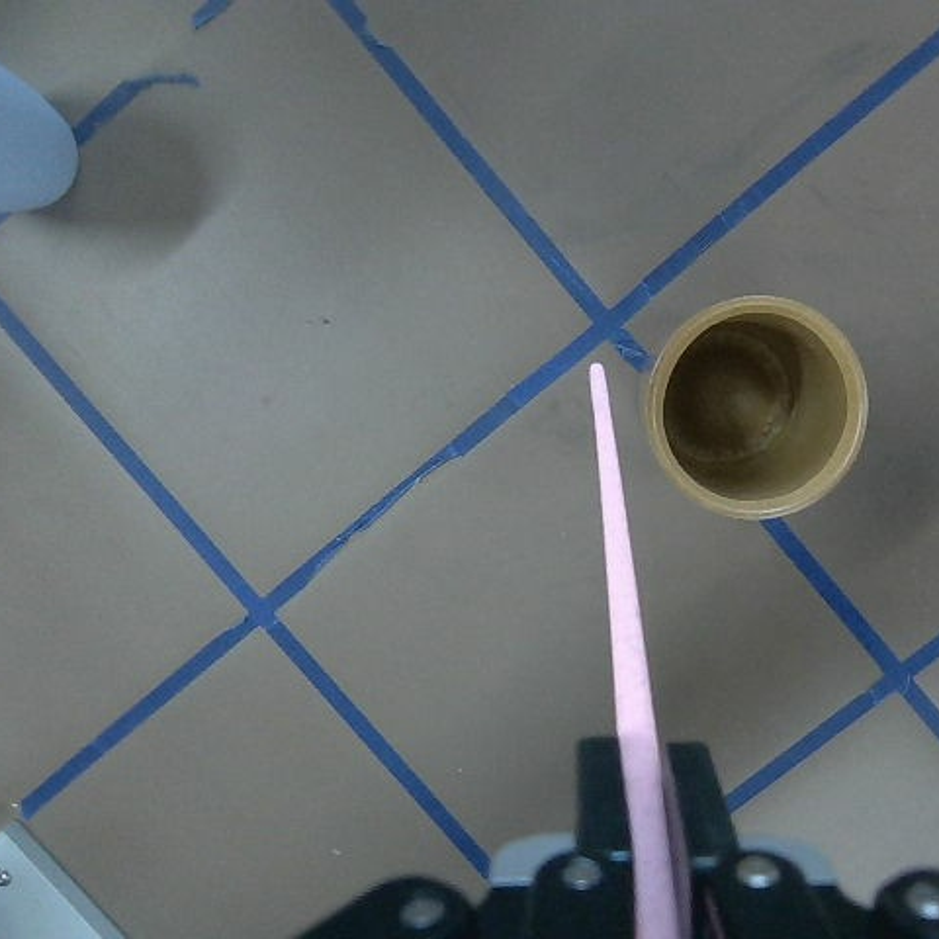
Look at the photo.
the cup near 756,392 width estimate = 8.4cm.
